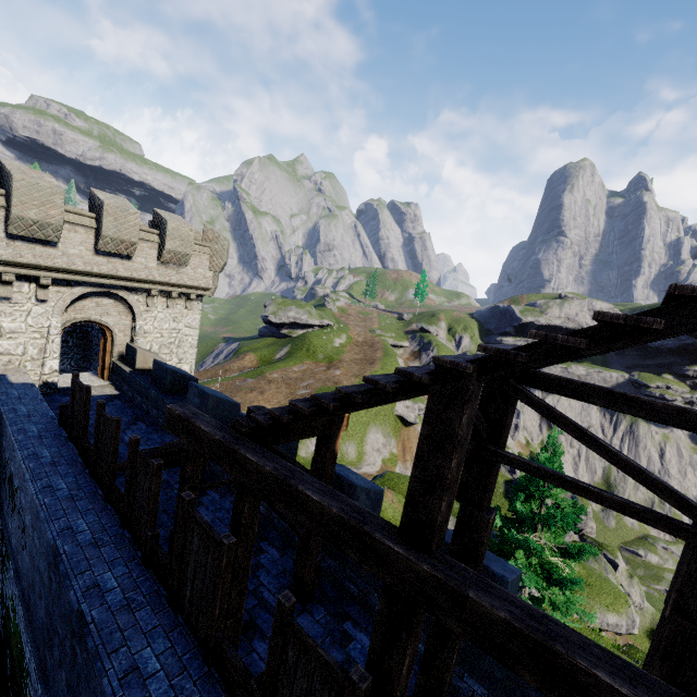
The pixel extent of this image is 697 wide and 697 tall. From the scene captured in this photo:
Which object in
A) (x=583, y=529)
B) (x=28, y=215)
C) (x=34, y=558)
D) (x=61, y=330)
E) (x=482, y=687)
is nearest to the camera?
(x=482, y=687)

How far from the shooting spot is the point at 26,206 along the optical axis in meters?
11.2

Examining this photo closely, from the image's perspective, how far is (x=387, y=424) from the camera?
41125 millimetres

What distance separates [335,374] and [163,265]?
33292 mm

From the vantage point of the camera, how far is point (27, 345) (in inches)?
506

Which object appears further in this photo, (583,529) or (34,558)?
(583,529)

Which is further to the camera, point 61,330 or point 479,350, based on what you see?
point 61,330

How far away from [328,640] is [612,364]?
86.6 metres

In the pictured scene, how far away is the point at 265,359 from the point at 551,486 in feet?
155

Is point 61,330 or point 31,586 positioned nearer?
point 31,586

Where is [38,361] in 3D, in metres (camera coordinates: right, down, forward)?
(-11.76, 0.48, 13.23)

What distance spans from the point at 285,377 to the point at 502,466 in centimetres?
2850

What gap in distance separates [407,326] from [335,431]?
7171 centimetres

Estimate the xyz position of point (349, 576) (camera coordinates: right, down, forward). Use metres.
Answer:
(0.01, 4.47, 6.83)

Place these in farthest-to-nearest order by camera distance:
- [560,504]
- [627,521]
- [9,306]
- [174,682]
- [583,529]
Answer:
[627,521] > [583,529] > [560,504] > [9,306] > [174,682]

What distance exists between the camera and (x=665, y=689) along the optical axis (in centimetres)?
219

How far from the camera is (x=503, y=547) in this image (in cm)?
1566

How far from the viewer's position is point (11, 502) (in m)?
8.34

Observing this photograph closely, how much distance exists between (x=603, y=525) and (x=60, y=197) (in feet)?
252

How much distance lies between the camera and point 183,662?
4250 millimetres

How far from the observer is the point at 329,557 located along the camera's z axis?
23.5 ft

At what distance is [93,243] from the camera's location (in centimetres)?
1344

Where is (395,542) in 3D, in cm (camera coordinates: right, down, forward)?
(42, 172, 309)
